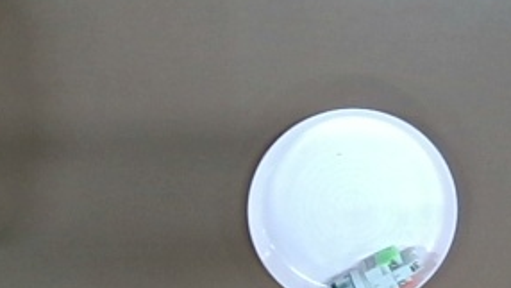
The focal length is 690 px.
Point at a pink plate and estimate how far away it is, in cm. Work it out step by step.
Position in the image: (335, 181)
Endpoints: (247, 211), (458, 211)
Size in the image = 458 - 247 = 211 px
Physical size ≈ 18.8 cm
Depth = focal length × physical size / size in the image = 690 × 18.8 / 211 = 61.5 cm
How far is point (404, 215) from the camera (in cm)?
62.5
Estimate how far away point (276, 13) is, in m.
0.592
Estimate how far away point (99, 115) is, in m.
0.610
